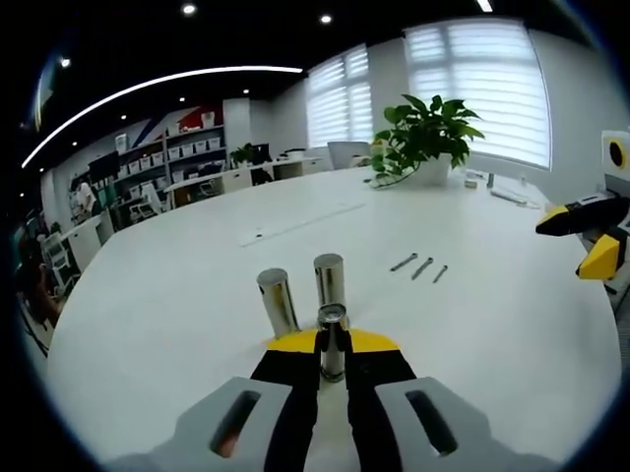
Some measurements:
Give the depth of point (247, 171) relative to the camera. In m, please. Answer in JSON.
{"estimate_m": 2.627}
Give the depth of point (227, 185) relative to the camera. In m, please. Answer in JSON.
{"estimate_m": 2.529}
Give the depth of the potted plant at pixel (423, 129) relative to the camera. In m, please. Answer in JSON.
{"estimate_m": 0.595}
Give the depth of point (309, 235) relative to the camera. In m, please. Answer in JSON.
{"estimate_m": 0.341}
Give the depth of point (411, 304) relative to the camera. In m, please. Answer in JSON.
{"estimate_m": 0.178}
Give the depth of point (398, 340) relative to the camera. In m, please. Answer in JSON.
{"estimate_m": 0.143}
